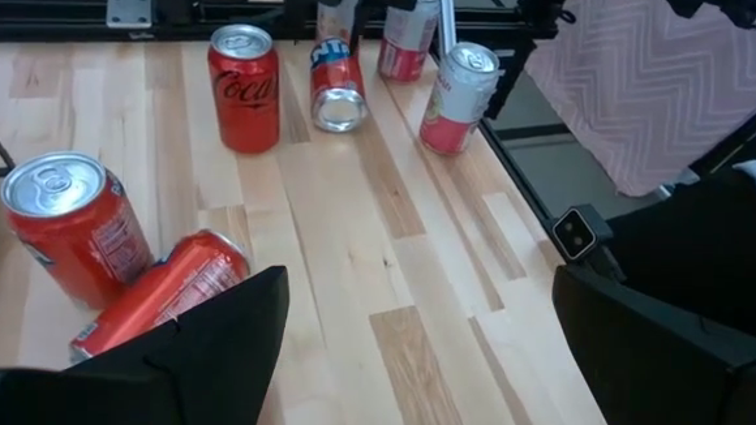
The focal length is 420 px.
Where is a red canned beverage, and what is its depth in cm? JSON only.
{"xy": [203, 267], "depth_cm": 30.7}
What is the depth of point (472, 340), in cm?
38.1
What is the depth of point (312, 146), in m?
0.509
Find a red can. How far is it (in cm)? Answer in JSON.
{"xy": [409, 25], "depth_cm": 56.7}
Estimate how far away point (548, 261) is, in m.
0.461
